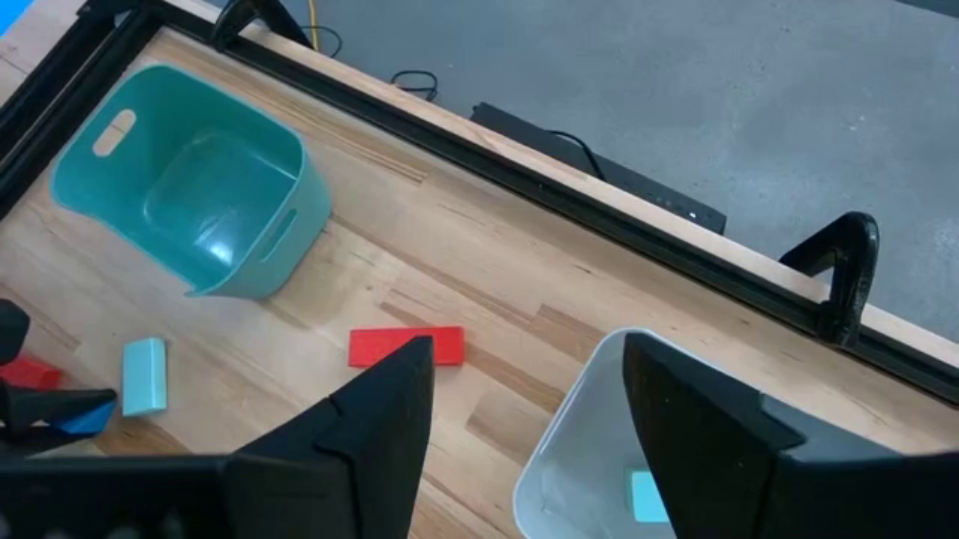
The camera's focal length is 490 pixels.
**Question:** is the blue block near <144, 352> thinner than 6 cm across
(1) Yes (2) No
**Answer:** (1)

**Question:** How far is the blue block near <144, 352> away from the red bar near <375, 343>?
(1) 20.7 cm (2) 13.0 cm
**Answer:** (1)

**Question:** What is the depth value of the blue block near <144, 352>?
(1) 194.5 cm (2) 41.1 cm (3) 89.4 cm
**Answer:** (2)

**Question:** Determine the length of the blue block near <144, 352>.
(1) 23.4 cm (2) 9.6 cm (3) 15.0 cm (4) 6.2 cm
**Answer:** (4)

